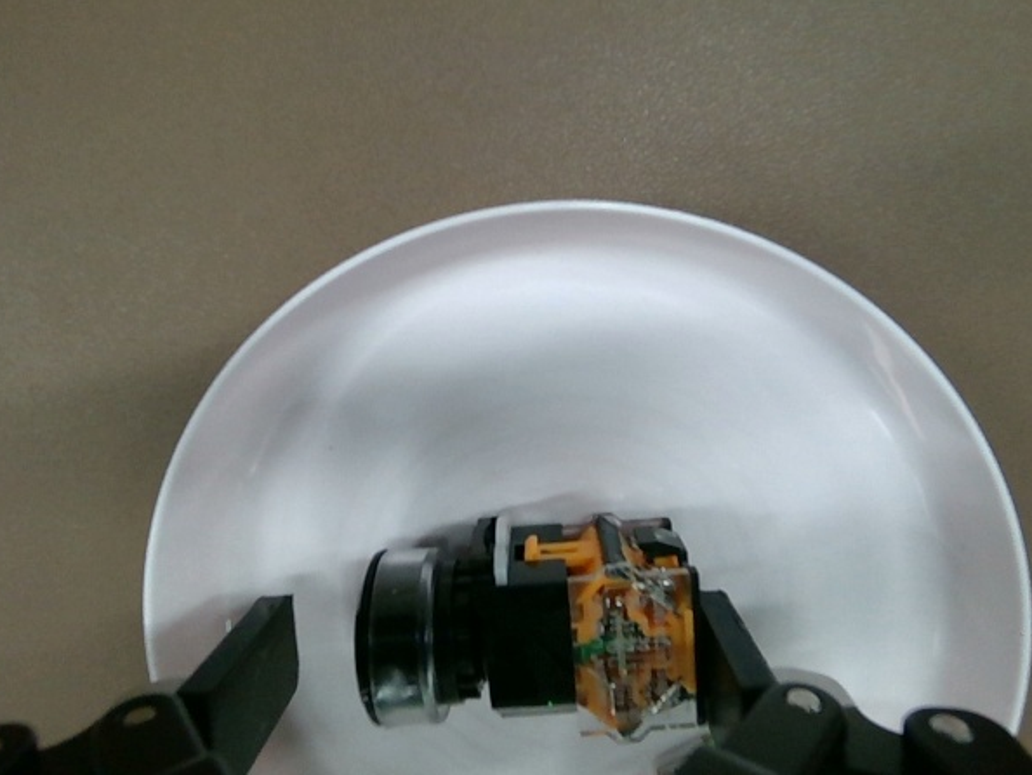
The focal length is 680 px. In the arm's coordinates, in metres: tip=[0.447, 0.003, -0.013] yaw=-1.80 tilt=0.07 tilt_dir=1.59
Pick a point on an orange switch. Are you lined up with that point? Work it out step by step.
Orange switch: at (551, 628)
Spot straight below the gripper: (493, 605)
Error right in the picture ~ 0.016 m
Error up in the picture ~ 0.012 m, after correcting for the viewing angle (in raw pixels, the point is below the landing spot)
Picture right, in the arm's axes = (cos(yaw), sin(yaw)) = (cos(-1.80), sin(-1.80)) = (-0.227, -0.974)
Picture up, in the arm's axes = (-sin(yaw), cos(yaw)) = (0.974, -0.227)
Move = error right * picture right + error up * picture up = 0.016 * (-0.227, -0.974) + 0.012 * (0.974, -0.227) = (0.008, -0.018) m
New position = tip + move = (0.447, 0.003) + (0.008, -0.018) = (0.455, -0.015) m
Distance to move = sqrt(0.008**2 + (-0.018)**2) = 0.01970 m
Lined up (within 0.02 m)? 0.01970 < 0.02, so yes
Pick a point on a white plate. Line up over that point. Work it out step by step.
White plate: at (586, 325)
Spot straight below the gripper: (493, 605)
Error right in the picture ~ 0.023 m
Error up in the picture ~ 0.069 m
Picture right, in the arm's axes = (cos(yaw), sin(yaw)) = (cos(-1.80), sin(-1.80)) = (-0.227, -0.974)
Picture up, in the arm's axes = (-sin(yaw), cos(yaw)) = (0.974, -0.227)
Move = error right * picture right + error up * picture up = 0.023 * (-0.227, -0.974) + 0.069 * (0.974, -0.227) = (0.062, -0.038) m
New position = tip + move = (0.447, 0.003) + (0.062, -0.038) = (0.509, -0.035) m
Distance to move = sqrt(0.062**2 + (-0.038)**2) = 0.073 m
Already lined up (within 0.02 m)? 0.073 >= 0.02, so no
